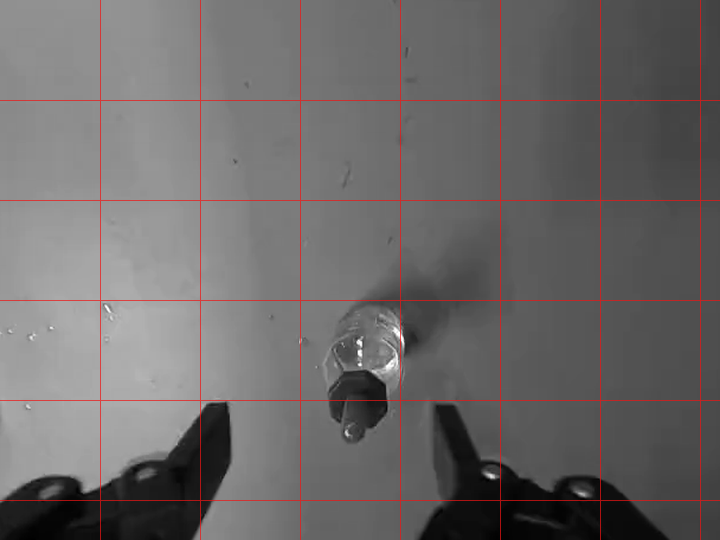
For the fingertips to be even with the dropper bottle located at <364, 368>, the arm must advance 125 mm.
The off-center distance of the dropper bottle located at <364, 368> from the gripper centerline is 11 mm to the right.
